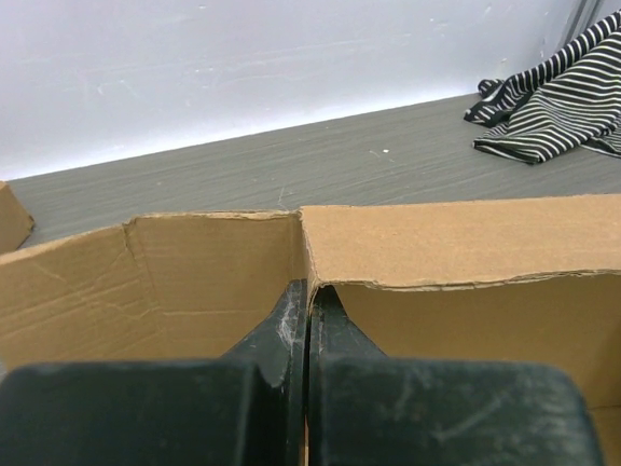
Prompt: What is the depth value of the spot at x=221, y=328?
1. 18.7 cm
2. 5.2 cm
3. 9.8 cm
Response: 1

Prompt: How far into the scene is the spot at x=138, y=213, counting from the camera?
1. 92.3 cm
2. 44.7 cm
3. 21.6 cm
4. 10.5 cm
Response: 2

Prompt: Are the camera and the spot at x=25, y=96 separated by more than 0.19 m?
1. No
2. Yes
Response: 2

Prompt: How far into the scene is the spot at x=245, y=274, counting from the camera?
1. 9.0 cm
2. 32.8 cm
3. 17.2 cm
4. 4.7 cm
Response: 3

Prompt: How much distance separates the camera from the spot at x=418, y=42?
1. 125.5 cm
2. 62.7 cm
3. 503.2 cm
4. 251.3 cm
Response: 2

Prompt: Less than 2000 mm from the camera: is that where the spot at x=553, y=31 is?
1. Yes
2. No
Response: 1

